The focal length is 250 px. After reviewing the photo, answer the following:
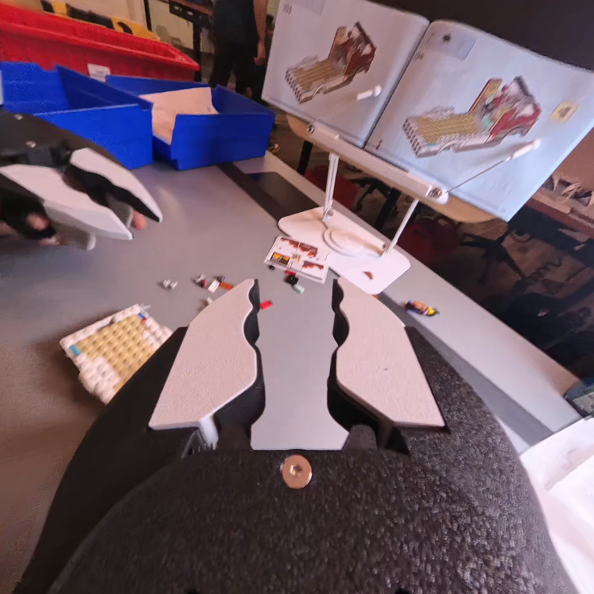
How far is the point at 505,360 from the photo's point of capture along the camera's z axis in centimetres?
36.1

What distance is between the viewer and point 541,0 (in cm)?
22.5

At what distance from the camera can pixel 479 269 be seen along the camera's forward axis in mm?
2051

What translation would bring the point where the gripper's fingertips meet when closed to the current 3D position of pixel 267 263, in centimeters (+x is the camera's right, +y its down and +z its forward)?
(-4.5, -4.3, 23.5)

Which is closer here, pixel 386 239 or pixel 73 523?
pixel 73 523

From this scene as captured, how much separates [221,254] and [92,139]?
26.4cm

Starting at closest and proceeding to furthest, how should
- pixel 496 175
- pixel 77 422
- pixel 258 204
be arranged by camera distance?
pixel 77 422, pixel 496 175, pixel 258 204

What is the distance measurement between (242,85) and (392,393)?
4.02 metres

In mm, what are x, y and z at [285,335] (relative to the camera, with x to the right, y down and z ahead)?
(-14, 46, 298)

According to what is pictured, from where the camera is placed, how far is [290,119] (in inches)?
14.87

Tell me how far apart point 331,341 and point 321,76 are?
1.137 ft

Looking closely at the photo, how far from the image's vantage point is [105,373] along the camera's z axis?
203mm

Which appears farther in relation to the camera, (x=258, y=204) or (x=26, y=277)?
(x=258, y=204)

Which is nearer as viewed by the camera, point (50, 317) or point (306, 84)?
point (50, 317)

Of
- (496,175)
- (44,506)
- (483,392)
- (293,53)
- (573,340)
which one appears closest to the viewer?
(44,506)

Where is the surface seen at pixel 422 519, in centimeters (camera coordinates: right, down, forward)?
(2.2, 3.9, 4.3)

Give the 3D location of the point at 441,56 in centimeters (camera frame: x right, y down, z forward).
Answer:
(15.0, -25.0, 25.9)

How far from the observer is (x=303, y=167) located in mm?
2468

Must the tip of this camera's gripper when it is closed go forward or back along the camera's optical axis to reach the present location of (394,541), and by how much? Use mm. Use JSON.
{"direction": "back", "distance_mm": 103}

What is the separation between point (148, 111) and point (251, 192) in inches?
8.37

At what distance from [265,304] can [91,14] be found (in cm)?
100.7

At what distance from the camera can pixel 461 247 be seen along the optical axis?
2.24 m

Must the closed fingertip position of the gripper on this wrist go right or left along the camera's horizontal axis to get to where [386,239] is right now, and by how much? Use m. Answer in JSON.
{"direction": "right", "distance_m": 0.188}

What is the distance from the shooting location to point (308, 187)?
24.05 inches

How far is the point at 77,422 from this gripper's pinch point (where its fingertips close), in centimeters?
20.8

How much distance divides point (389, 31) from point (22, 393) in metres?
0.50

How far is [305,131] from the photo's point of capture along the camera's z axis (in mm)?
368
